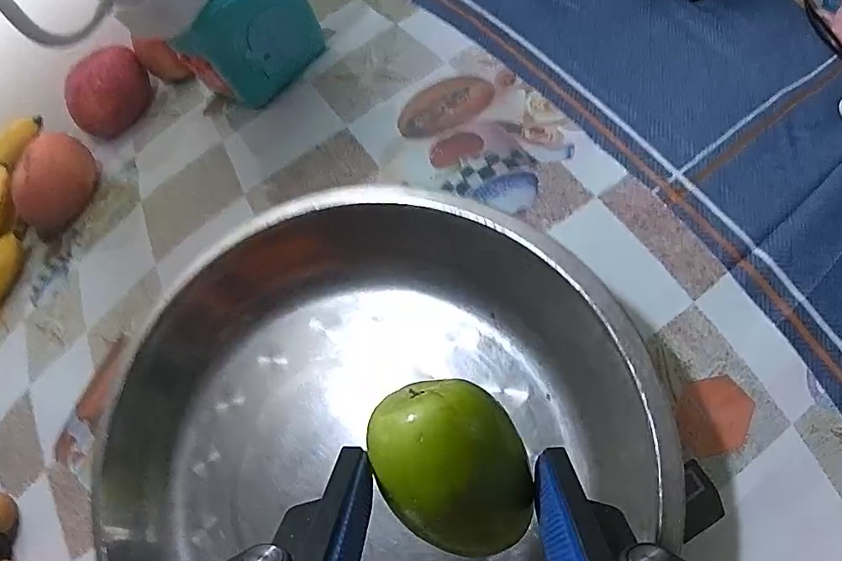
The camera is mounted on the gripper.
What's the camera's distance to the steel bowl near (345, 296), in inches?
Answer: The steel bowl near (345, 296) lies at roughly 8.7 inches from the camera.
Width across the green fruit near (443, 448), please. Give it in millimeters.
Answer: The green fruit near (443, 448) measures 34 millimeters across.
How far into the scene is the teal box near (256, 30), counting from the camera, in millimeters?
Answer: Looking through the camera, the teal box near (256, 30) is about 247 millimeters away.
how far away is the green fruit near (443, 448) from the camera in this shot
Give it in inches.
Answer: The camera sees the green fruit near (443, 448) at a depth of 4.2 inches.
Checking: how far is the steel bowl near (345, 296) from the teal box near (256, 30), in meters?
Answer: Measured in 3D, the distance from the steel bowl near (345, 296) to the teal box near (256, 30) is 0.173 meters.
